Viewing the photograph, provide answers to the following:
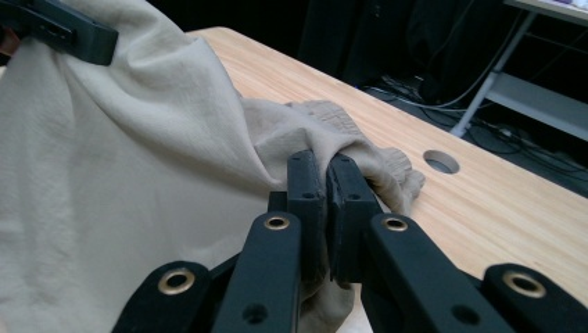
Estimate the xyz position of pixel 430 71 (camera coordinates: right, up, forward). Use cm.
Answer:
(85.5, 59.1, 187.1)

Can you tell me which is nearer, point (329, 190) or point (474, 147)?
point (329, 190)

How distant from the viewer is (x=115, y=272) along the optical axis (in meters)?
0.16

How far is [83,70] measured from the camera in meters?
0.17

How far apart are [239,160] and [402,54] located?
84.36 inches

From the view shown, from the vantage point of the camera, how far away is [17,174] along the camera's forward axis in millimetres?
166

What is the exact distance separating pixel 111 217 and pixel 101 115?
0.06 metres

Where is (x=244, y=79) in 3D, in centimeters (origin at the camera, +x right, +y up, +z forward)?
(-8.2, 14.6, 50.7)

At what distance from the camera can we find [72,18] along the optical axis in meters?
0.16

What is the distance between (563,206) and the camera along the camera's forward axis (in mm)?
378

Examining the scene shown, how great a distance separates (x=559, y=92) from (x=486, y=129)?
15.26 inches

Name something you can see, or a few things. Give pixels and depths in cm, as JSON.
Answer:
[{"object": "shorts", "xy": [139, 151], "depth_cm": 16.1}]

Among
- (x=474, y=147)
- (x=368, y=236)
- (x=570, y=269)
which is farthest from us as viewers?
(x=474, y=147)

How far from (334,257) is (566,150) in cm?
228.5

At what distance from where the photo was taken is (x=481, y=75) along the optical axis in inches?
65.21

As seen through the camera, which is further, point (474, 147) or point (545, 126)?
point (545, 126)

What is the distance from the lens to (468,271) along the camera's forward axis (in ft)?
0.93

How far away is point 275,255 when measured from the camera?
60mm
